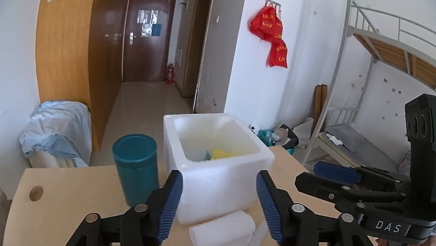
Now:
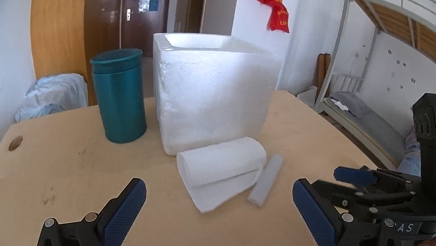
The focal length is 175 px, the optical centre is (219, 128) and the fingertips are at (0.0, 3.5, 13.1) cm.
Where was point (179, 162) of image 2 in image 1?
[191, 233]
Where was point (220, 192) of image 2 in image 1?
out of view
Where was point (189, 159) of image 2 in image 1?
[198, 232]
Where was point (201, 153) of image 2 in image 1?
[207, 227]
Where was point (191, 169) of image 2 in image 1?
[200, 239]
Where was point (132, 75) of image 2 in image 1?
[149, 168]
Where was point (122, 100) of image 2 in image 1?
[143, 185]
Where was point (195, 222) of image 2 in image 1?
out of view
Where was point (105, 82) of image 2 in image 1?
[127, 172]
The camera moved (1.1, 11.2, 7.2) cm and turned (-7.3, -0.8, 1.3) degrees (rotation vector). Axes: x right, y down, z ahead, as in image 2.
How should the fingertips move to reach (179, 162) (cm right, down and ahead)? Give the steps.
Match in image 1: (191, 233)
Lens distortion: too large to triangulate
Depth by eye ≈ 22.9 cm
Right of the camera ≈ -5.3 cm
Down from the camera ≈ 4.6 cm
Offset = (right, down, depth) - fingertips = (-5.3, 4.6, 22.9) - (0.0, 3.5, 13.1) = (-5.3, 1.1, 9.8) cm
Would the fingertips close on that exact spot? no
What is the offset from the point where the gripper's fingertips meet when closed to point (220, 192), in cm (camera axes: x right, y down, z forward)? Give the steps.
Match in image 1: out of view, so can't triangulate
Depth by eye ≈ 21.9 cm
Right of the camera ≈ 0.2 cm
Down from the camera ≈ 8.4 cm
Offset = (right, down, depth) - fingertips = (0.2, 8.4, 21.9) - (0.0, 3.5, 13.1) = (0.2, 4.9, 8.8) cm
Would the fingertips close on that exact spot? no
